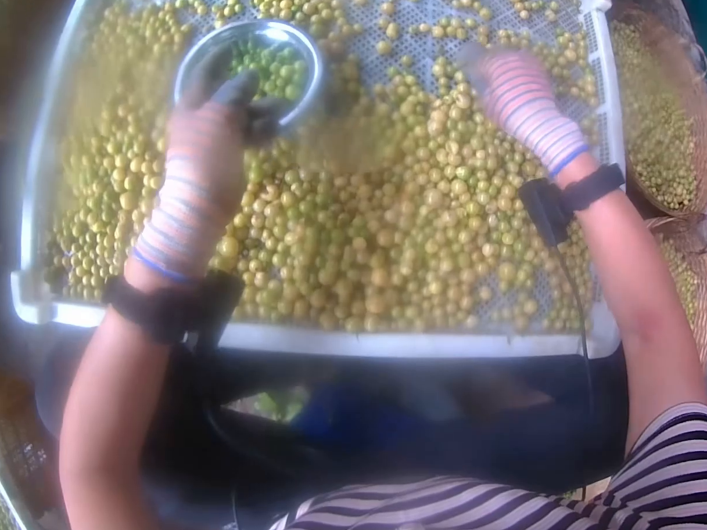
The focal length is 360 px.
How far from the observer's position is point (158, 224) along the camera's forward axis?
0.194 metres

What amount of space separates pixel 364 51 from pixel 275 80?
0.122 meters

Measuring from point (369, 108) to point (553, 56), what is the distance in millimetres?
284

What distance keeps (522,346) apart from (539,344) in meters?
0.025

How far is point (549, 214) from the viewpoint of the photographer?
11.98 inches

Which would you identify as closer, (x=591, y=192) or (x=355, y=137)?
(x=591, y=192)

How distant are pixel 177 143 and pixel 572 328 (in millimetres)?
484

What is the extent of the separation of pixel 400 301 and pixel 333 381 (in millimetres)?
182

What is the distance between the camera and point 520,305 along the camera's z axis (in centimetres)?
40.4

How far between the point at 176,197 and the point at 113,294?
76 millimetres

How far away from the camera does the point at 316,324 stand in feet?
1.206

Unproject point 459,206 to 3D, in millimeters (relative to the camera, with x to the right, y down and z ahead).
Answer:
(117, -66, 385)

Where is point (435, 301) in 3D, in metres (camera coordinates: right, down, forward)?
(0.091, 0.041, 0.389)

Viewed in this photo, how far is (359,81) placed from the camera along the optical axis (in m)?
0.366

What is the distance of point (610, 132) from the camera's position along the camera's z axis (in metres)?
0.373

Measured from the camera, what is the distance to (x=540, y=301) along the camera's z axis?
413mm

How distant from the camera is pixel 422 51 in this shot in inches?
14.91

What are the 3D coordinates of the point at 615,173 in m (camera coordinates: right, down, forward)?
(0.240, -0.087, 0.259)

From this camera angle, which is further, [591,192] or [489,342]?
[489,342]

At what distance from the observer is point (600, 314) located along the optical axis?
0.402 m
